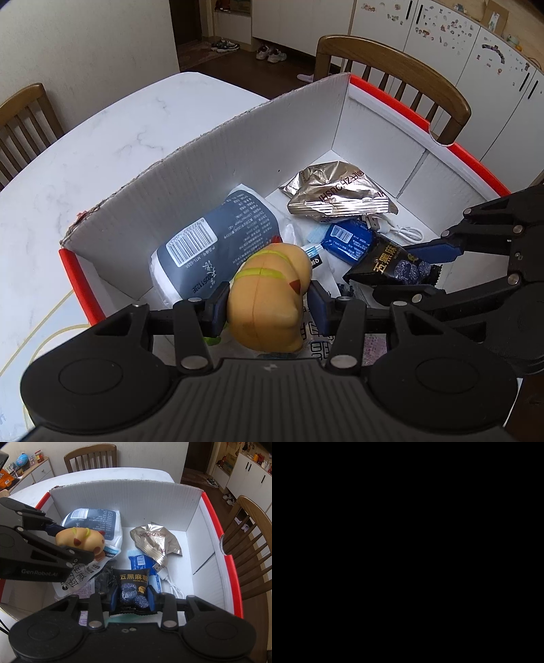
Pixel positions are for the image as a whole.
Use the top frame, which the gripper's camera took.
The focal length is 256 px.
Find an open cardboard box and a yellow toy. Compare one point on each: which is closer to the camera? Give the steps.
Open cardboard box: pixel (218, 177), depth ≈ 18.5 cm
Yellow toy: pixel (269, 296), depth ≈ 12.1 cm
Depths: 12.1 < 18.5
Closer: yellow toy
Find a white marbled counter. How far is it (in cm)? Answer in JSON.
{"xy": [102, 146], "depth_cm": 30.6}
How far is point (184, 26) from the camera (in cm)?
206.3
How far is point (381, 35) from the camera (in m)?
1.23
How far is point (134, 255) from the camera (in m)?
0.16
